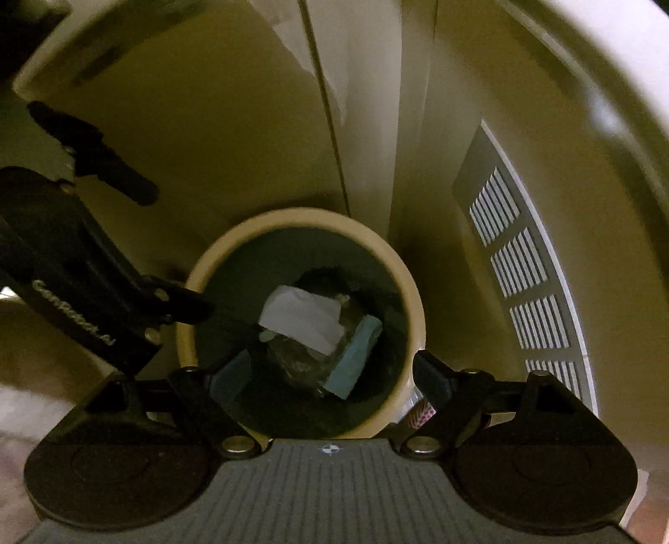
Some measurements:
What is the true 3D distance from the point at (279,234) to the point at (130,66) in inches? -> 9.4 inches
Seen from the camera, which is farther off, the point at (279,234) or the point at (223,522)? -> the point at (279,234)
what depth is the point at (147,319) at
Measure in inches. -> 5.0 inches
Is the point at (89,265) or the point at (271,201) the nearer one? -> the point at (89,265)
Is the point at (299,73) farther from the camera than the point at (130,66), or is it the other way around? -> the point at (299,73)
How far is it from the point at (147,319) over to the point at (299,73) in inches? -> 8.4 inches
